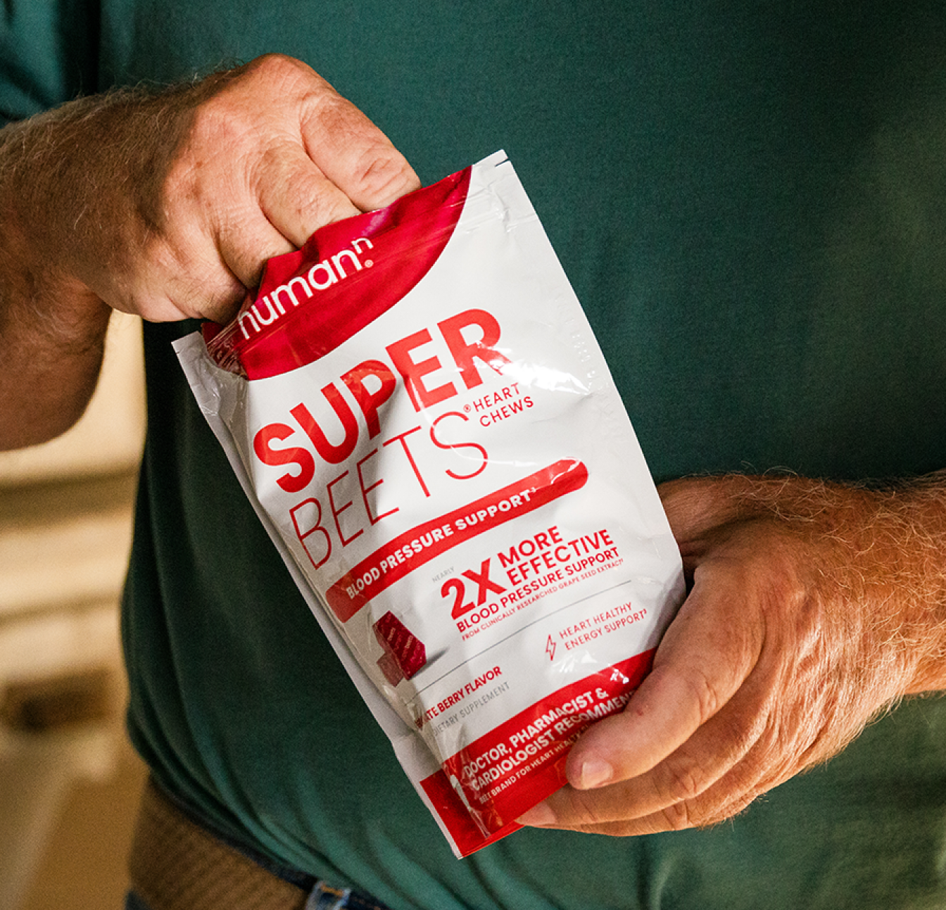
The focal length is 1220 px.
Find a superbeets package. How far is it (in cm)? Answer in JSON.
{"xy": [450, 488], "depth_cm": 41.7}
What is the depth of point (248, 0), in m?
0.525
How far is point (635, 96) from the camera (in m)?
0.525
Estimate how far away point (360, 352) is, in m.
0.419
